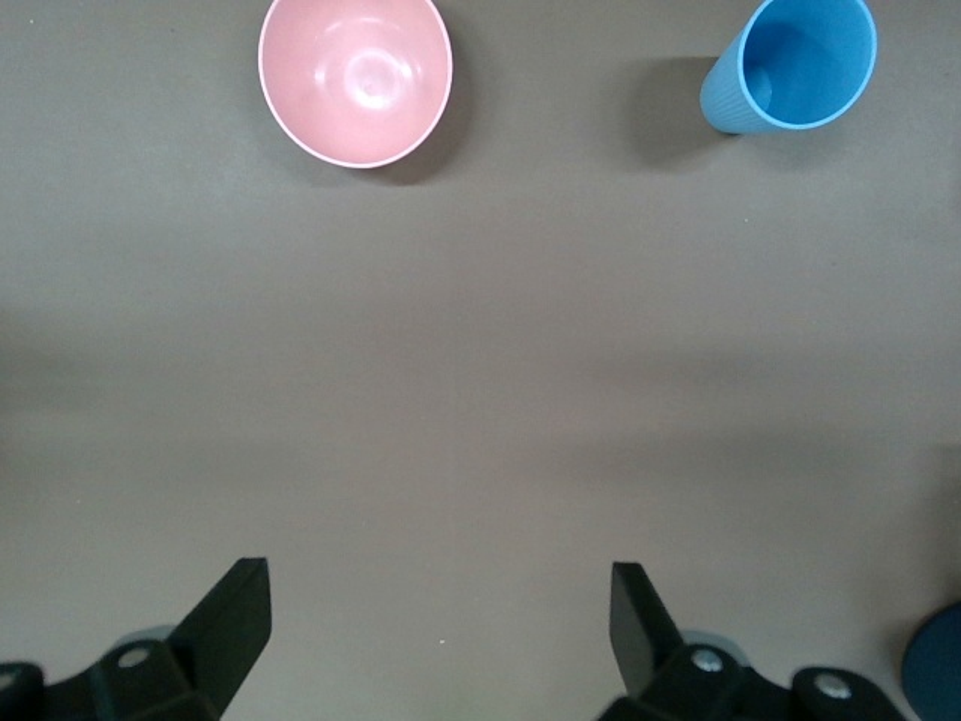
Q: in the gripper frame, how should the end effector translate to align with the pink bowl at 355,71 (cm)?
left by 8.5 cm, then up by 24.8 cm

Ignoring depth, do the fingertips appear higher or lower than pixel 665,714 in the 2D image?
higher

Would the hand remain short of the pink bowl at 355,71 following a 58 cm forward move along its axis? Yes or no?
no

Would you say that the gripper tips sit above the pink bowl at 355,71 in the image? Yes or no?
no

